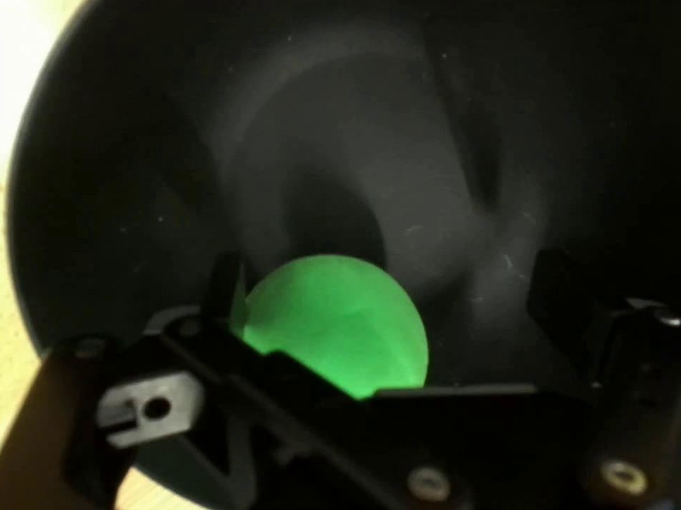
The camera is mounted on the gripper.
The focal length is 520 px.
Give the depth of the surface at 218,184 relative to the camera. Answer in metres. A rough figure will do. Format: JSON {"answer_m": 0.16}
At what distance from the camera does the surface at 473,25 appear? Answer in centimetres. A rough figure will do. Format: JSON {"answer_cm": 14}
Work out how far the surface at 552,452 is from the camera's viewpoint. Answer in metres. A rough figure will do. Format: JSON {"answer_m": 0.08}
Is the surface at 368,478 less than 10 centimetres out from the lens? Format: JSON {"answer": true}
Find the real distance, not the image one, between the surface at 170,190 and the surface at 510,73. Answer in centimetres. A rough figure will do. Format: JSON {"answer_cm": 10}
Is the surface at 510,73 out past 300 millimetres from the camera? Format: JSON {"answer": false}
